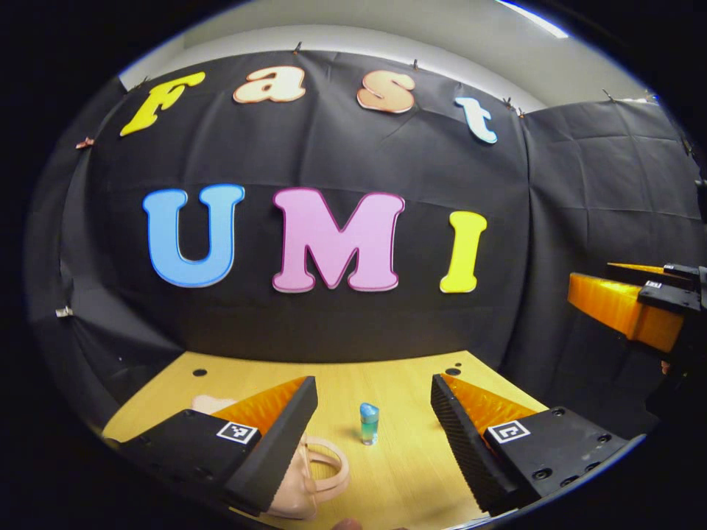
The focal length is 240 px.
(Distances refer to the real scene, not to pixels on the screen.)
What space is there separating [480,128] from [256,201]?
2.948 ft

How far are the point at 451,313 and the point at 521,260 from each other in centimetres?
41.3

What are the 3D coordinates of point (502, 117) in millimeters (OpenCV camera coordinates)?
(667, -795, 720)

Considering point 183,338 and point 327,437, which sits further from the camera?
point 183,338

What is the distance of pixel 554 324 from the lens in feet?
2.19

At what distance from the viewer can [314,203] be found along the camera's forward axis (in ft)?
2.07

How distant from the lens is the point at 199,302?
63.4 cm

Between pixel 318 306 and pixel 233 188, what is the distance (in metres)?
0.47

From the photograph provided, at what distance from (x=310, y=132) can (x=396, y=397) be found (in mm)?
916

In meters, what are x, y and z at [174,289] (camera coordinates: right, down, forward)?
(-0.597, 0.087, 0.614)

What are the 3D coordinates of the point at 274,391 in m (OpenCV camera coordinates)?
(-0.050, 0.085, 0.117)

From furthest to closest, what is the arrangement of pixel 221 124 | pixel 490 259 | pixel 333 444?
pixel 490 259 → pixel 221 124 → pixel 333 444

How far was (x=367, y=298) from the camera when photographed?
0.72 metres

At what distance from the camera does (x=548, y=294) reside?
712 millimetres

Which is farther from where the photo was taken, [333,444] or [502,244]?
[502,244]

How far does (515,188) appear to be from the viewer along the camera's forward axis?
0.76 meters

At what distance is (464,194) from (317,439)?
932 mm

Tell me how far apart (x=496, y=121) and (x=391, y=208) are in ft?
2.46

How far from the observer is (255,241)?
62.4 centimetres

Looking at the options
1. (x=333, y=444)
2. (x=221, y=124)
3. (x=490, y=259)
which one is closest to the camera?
(x=333, y=444)

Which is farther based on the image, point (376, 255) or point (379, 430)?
point (376, 255)

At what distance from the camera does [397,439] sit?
1.300 ft

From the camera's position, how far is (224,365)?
666 millimetres
